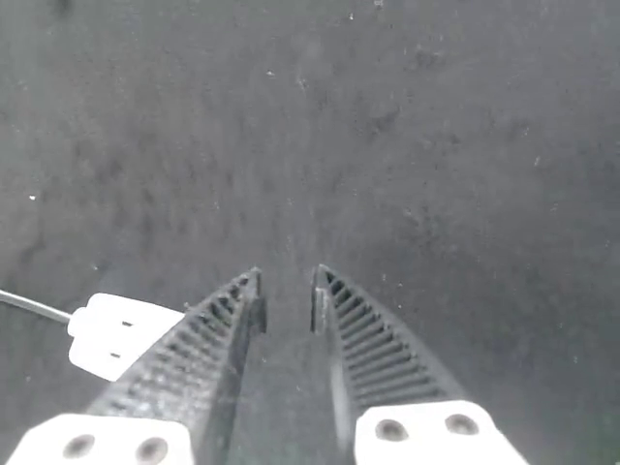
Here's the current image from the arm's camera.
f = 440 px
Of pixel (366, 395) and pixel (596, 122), pixel (596, 122) is lower.
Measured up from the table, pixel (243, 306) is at 6.6 cm.
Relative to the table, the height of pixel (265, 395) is 0.0 cm.
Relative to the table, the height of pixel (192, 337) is 7.9 cm.
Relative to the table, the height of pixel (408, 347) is 7.5 cm.
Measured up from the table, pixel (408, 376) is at 8.1 cm.
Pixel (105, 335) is 2.0 cm above the table.
